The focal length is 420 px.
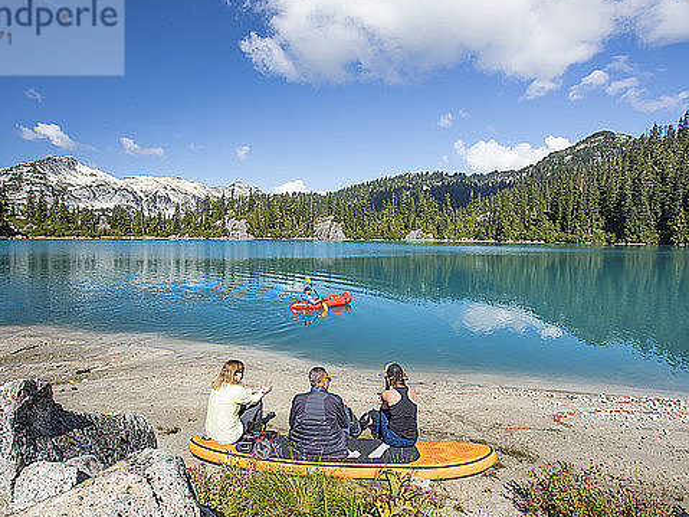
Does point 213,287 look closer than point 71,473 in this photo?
No

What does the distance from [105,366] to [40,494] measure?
49.5ft

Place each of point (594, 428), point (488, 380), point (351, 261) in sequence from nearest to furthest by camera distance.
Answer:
point (594, 428) → point (488, 380) → point (351, 261)

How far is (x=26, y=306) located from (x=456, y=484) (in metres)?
33.2

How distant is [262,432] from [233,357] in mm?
11374

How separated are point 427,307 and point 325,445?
2693 centimetres

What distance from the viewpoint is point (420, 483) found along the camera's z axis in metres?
7.18

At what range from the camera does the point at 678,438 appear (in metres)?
11.0

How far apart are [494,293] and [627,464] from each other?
32852 millimetres

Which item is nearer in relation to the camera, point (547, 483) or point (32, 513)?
point (32, 513)

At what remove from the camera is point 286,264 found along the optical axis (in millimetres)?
70014

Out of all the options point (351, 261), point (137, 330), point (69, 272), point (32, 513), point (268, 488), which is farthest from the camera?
point (351, 261)

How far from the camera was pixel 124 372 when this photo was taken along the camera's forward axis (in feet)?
53.1

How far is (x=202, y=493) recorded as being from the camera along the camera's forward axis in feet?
17.5

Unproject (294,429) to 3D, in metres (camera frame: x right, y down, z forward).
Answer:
(-0.93, 3.17, 7.79)

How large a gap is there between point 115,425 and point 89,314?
87.2ft

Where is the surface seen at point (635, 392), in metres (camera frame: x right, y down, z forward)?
(11.09, 5.13, 16.28)

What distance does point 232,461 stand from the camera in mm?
7642

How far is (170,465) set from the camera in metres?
3.45

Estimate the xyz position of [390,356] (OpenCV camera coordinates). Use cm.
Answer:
(226, 484, 2084)

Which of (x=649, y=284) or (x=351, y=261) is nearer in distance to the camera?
(x=649, y=284)

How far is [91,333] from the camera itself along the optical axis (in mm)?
23317

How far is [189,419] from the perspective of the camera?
445 inches
